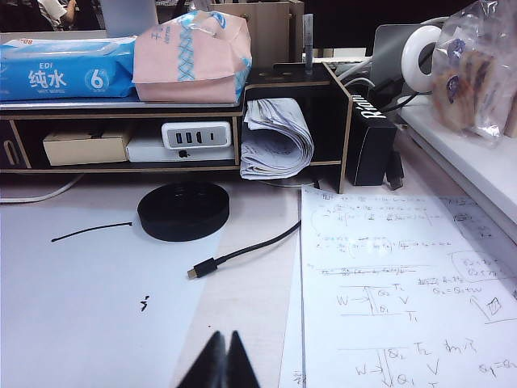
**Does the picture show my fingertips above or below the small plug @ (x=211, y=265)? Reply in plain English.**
The fingertips appear below the small plug @ (x=211, y=265) in the picture.

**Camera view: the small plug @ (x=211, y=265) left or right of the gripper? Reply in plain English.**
The small plug @ (x=211, y=265) lies to the gripper's left.

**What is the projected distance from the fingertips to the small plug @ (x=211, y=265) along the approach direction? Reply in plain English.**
The along-axis distance from the fingertips to the small plug @ (x=211, y=265) works out to 18.7 centimetres.

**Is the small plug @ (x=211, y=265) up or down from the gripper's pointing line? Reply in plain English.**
In the tool frame, the vertical direction toward the small plug @ (x=211, y=265) is down.

